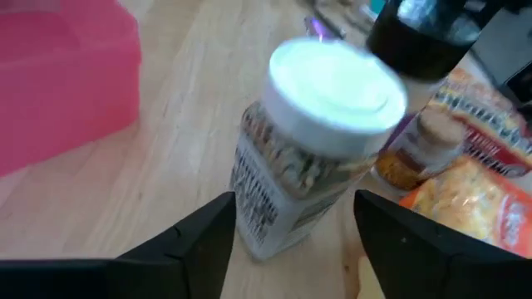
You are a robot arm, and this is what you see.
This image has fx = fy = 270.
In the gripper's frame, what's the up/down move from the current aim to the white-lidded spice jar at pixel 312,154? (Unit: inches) up 1.0 inches
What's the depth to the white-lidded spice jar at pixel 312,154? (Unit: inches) ~3.4 inches
